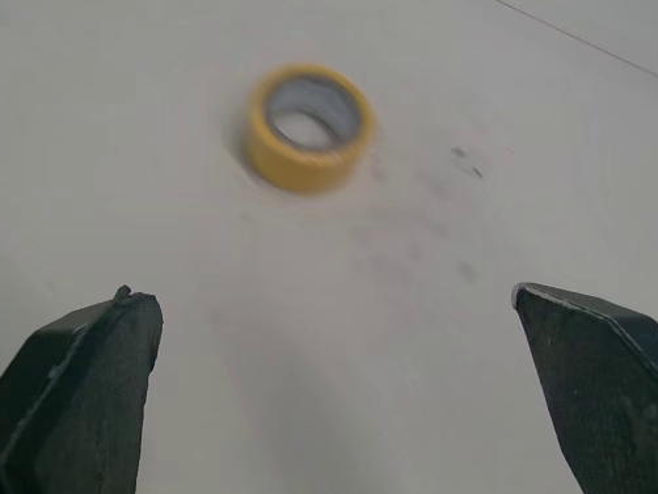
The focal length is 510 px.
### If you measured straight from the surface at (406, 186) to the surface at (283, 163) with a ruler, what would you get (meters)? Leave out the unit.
0.056

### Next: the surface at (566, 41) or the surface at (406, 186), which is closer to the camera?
surface at (406, 186)

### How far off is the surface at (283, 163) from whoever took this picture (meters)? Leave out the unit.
0.180

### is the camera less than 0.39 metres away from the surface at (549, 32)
Yep

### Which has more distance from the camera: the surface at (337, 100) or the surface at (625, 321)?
surface at (337, 100)

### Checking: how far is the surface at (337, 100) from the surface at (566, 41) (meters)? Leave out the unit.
0.170

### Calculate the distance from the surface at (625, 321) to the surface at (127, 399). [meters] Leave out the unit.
0.075

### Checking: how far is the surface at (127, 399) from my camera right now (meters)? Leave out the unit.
0.080

